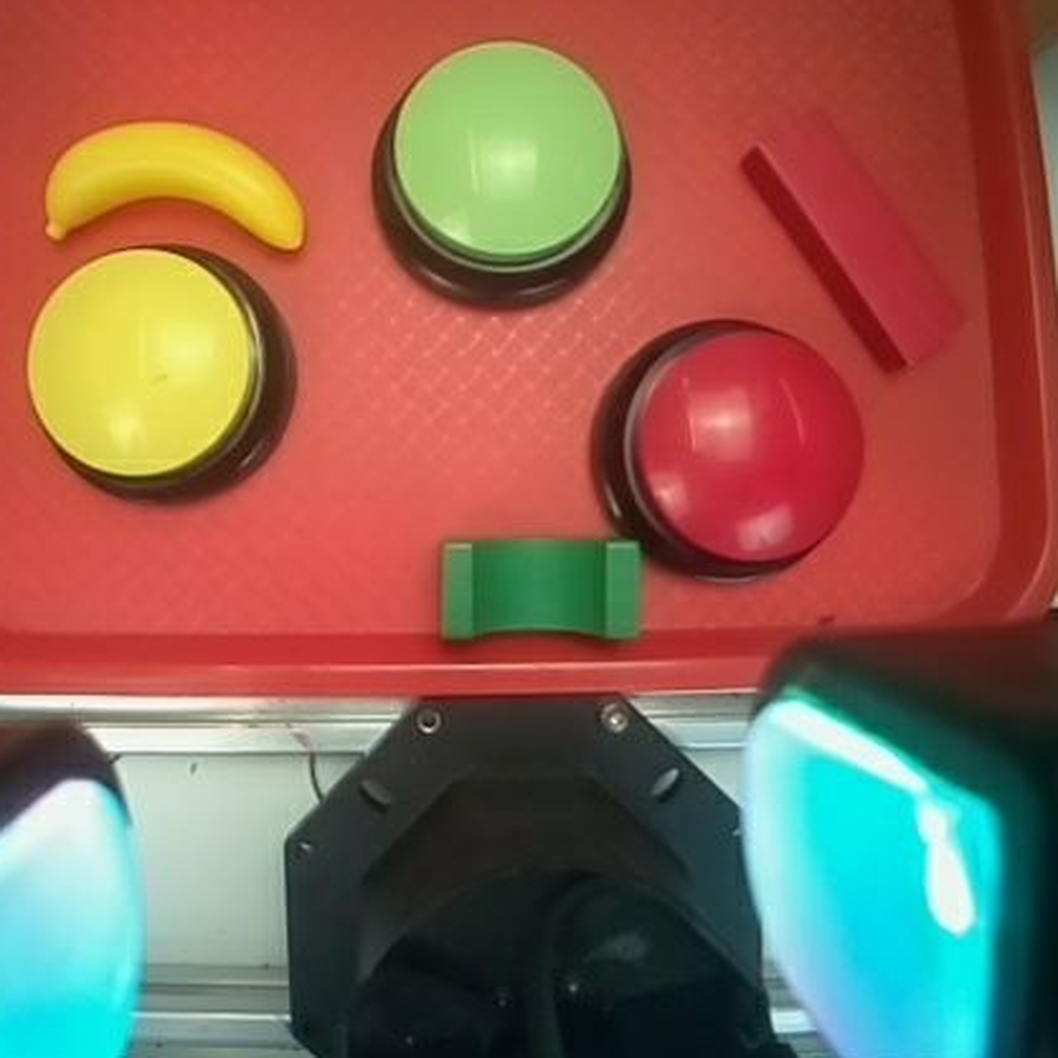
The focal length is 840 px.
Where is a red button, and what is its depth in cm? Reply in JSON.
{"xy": [742, 447], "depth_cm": 25.2}
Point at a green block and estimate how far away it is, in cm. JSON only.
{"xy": [539, 587], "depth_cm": 27.4}
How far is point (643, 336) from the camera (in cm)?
29.2
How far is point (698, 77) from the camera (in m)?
0.298
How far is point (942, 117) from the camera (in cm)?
30.1
